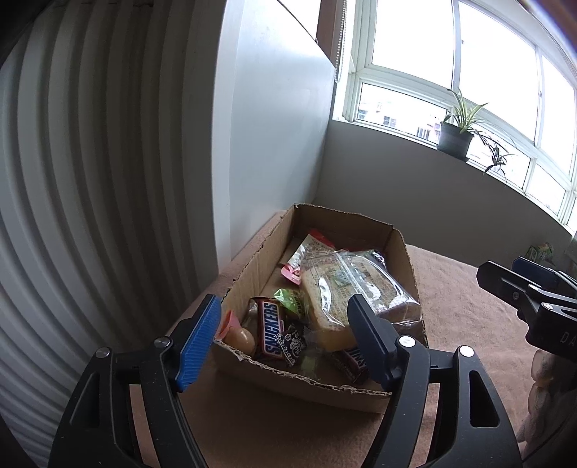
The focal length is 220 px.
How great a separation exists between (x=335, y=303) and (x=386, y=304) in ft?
0.140

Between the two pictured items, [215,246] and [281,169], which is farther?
[281,169]

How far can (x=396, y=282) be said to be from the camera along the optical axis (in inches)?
7.55

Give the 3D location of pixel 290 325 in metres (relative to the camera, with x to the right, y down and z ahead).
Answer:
(0.005, 0.080, 0.195)

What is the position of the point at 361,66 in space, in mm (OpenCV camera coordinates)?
(511, -1151, 1077)

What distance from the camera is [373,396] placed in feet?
0.356

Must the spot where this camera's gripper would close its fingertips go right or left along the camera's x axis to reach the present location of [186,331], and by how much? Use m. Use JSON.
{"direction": "left", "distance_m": 0.040}

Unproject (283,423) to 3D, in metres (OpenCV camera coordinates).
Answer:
(-0.001, 0.147, 0.132)

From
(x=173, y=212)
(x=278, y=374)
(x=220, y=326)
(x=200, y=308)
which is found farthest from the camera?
(x=173, y=212)

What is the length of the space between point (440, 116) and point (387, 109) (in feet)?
1.301

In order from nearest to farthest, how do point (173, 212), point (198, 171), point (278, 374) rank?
point (278, 374), point (198, 171), point (173, 212)

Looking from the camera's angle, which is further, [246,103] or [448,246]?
[448,246]

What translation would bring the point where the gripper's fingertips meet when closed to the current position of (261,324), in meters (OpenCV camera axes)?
(-0.021, 0.044, 0.064)

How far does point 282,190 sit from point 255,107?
227 millimetres

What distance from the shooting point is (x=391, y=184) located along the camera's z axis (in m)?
0.746

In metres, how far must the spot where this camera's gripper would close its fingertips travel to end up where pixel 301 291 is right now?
0.092

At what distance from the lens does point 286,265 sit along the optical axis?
28.4 cm

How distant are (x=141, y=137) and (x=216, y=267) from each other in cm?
19.8

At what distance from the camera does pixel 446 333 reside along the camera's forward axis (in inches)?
8.58

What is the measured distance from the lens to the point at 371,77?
3.619 ft

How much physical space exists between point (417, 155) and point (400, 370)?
823mm

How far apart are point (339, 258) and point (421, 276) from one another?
0.191m

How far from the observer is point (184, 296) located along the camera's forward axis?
13.99 inches

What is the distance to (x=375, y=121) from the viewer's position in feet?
4.244

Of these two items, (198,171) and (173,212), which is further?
(173,212)

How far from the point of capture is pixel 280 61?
26.0cm

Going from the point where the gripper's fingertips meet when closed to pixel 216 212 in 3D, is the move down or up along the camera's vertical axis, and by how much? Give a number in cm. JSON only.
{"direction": "up", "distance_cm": 6.4}
